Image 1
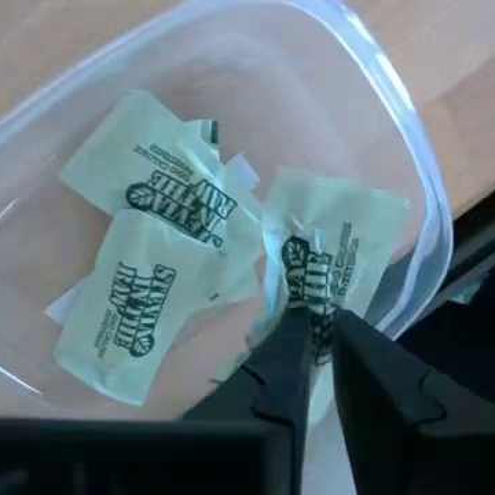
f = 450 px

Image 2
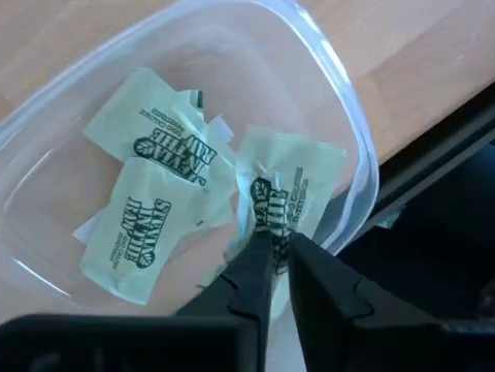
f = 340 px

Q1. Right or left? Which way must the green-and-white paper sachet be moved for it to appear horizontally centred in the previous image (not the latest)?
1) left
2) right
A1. 2

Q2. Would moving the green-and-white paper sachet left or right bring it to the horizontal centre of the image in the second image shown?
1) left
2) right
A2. 2

